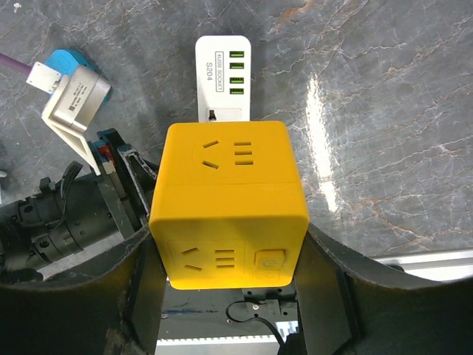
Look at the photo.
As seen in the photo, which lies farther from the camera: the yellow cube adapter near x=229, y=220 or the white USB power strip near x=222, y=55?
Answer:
the white USB power strip
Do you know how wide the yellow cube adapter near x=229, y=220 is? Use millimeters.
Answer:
about 59 mm
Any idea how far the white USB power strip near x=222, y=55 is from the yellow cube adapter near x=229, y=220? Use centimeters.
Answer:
about 18.9 cm
